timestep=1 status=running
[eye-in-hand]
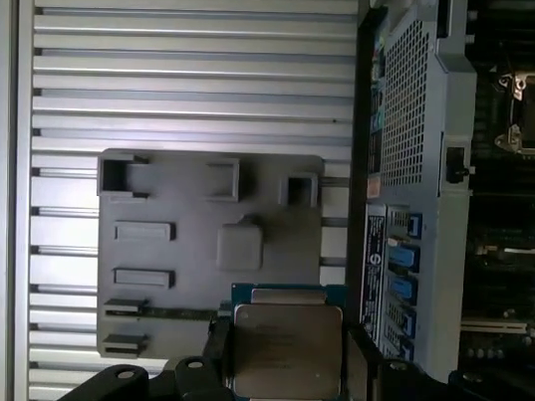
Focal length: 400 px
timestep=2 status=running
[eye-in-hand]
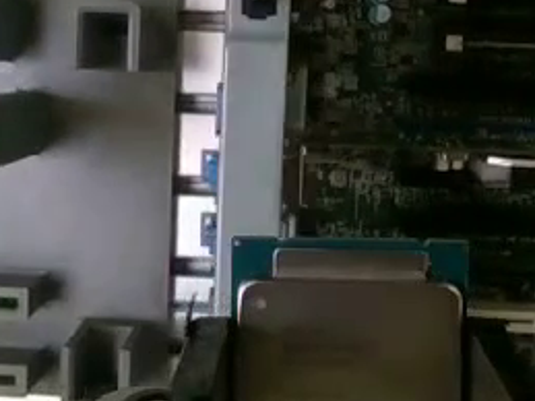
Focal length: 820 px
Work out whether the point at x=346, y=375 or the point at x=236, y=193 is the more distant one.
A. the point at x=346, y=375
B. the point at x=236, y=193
B
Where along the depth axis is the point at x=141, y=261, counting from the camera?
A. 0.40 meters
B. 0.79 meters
A
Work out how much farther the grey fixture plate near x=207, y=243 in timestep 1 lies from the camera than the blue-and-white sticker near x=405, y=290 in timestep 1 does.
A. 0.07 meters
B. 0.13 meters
B
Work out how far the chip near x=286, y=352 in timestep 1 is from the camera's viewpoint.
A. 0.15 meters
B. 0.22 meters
A
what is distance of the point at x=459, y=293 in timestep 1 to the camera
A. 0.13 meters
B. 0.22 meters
B
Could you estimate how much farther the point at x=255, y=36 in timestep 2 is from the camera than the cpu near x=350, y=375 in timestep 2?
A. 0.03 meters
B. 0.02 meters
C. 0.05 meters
C
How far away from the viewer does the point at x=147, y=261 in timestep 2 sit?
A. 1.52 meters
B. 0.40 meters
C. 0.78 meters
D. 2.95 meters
B
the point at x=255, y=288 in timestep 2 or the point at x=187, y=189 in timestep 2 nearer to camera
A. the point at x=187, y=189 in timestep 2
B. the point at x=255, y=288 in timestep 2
B
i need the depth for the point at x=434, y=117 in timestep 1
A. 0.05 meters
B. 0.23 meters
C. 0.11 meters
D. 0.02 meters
B
